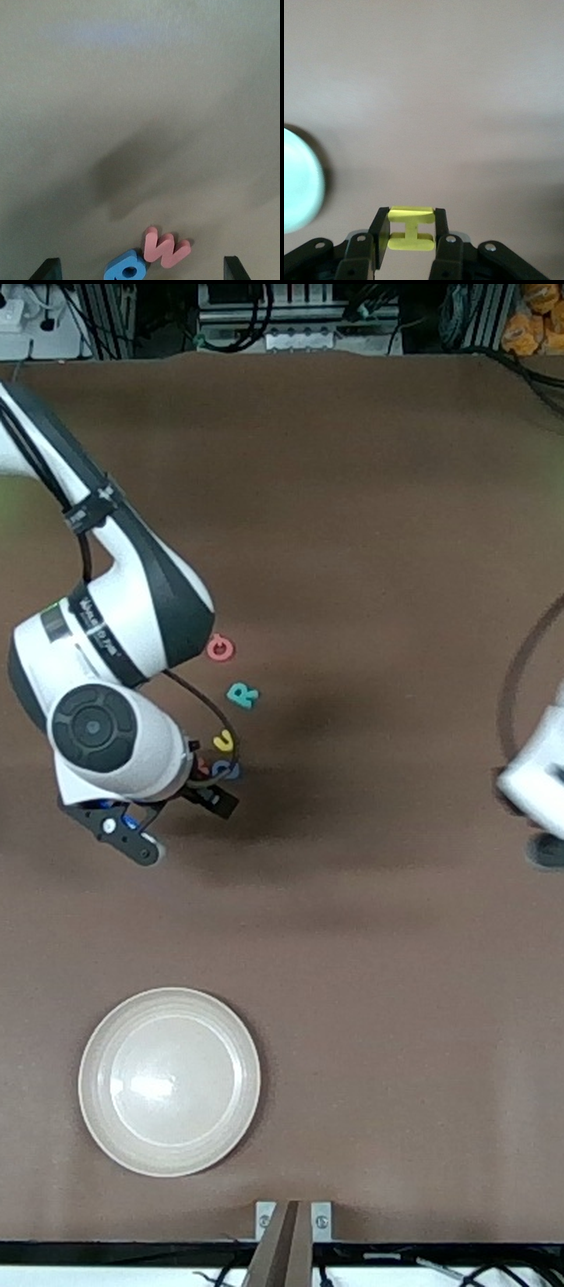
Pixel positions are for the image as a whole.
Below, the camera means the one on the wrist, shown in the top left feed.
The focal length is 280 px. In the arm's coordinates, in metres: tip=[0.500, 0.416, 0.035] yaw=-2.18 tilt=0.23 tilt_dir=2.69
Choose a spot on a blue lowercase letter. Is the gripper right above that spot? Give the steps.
Blue lowercase letter: at (125, 270)
Spot straight below the gripper: (143, 225)
Gap right in the image ≈ -0.016 m
Gap up in the image ≈ -0.038 m
Image right, in the arm's axes = (cos(yaw), sin(yaw)) = (cos(-2.18), sin(-2.18)) = (-0.572, -0.820)
Image up, in the arm's axes = (-sin(yaw), cos(yaw)) = (0.820, -0.572)
Move = gap right × image right + gap up × image up = -0.016 × (-0.572, -0.820) + (-0.038) × (0.820, -0.572) = (-0.022, 0.035) m
Goal = tip + move = (0.500, 0.416) + (-0.022, 0.035) = (0.478, 0.451) m
Distance to move = √((-0.022)² + 0.035²) = 0.041 m
Lined up (within 0.02 m)? 0.041 ≥ 0.02, so no
